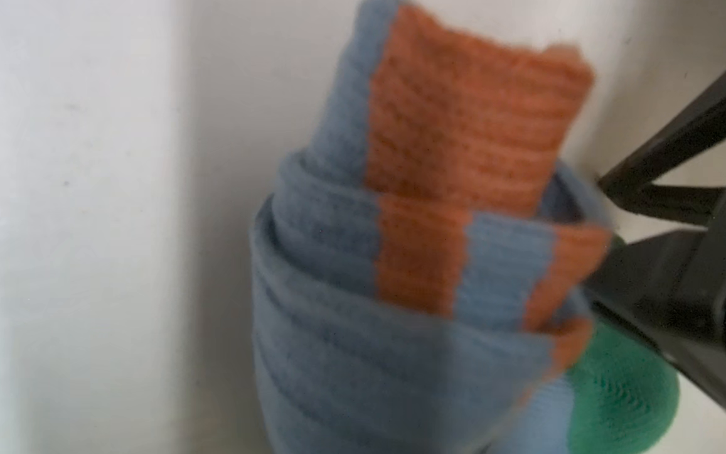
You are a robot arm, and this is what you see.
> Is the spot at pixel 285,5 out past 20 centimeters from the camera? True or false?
false
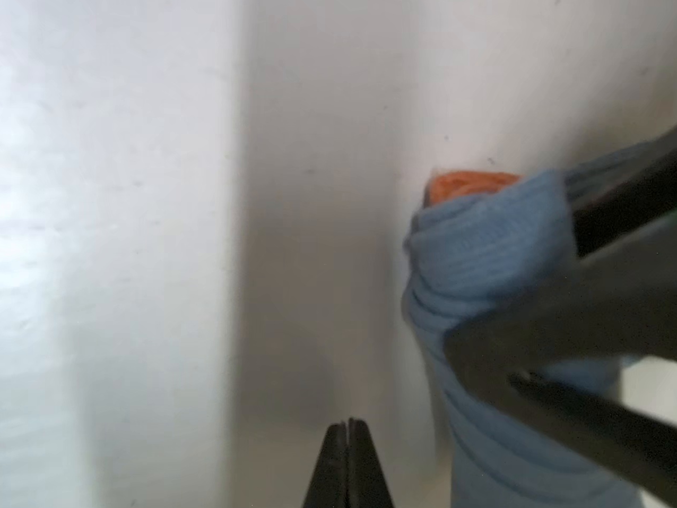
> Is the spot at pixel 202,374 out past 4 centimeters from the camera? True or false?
true
